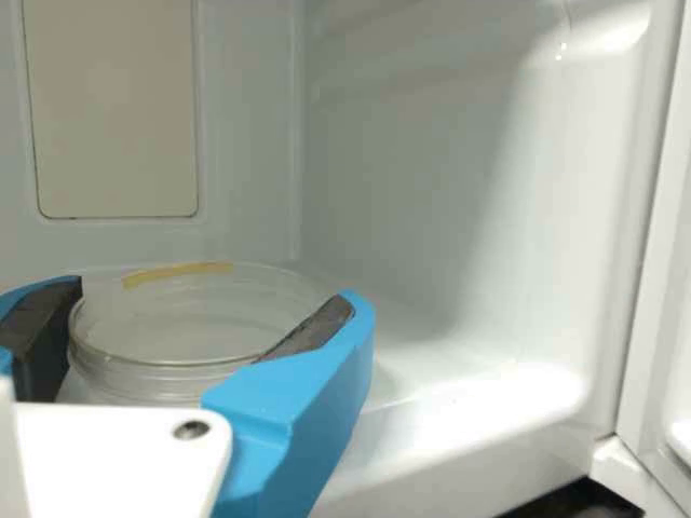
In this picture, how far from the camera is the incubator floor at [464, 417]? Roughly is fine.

0.17 m

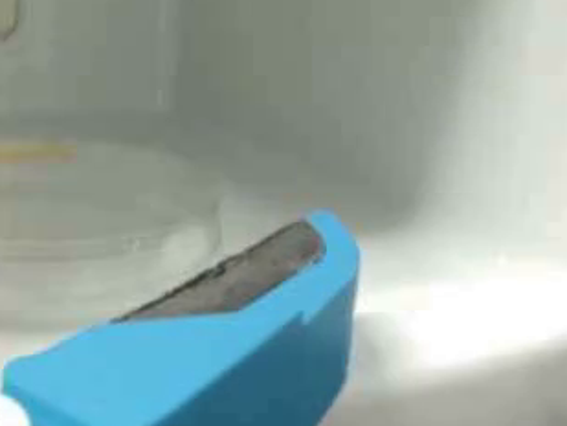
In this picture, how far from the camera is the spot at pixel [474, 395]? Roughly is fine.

0.19 m

